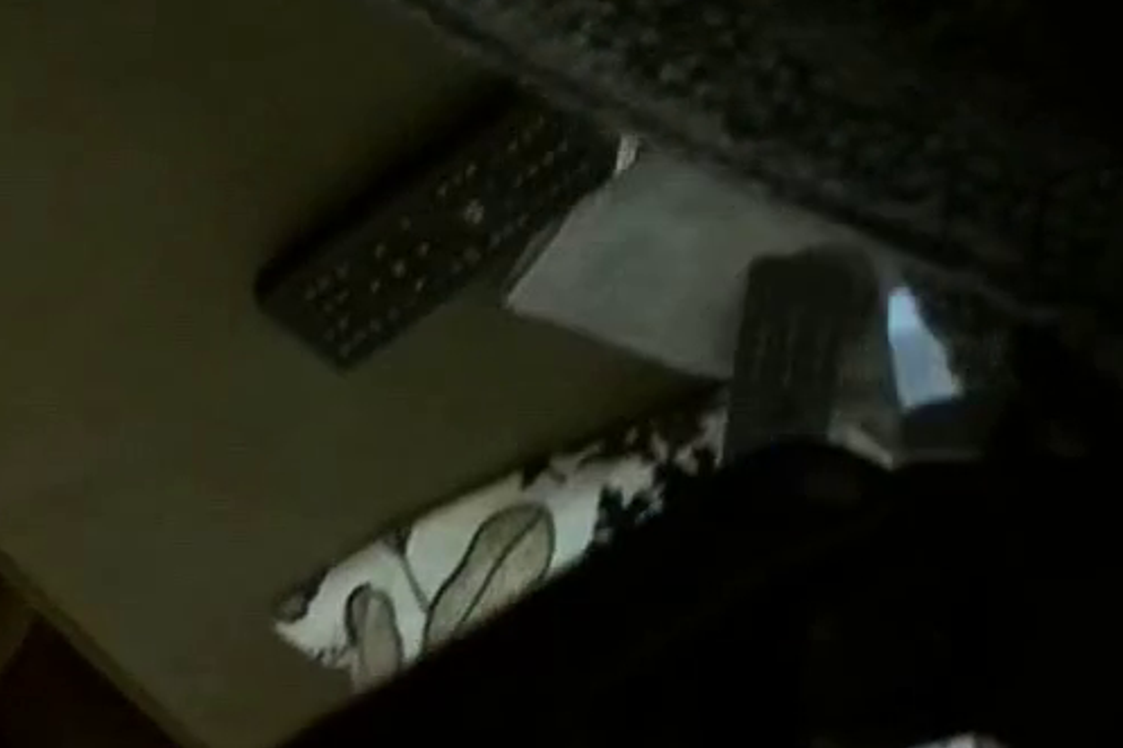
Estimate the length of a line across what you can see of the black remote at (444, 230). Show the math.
Real size ≈ 5.5 cm
Edges: (402, 168), (475, 276)
Apparent size = √((475 - 402)² + (276 - 168)²) = 130 px
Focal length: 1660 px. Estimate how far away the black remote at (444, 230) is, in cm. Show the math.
Distance = focal length · real size / apparent size = 1660 · 5.5 / 130 = 70.2 cm
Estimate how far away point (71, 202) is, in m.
0.636
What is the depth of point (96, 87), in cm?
61.4
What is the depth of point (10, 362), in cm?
67.1
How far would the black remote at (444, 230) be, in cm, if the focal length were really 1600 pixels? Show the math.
Distance = focal length · real size / apparent size = 1600 · 5.5 / 130 = 67.7 cm
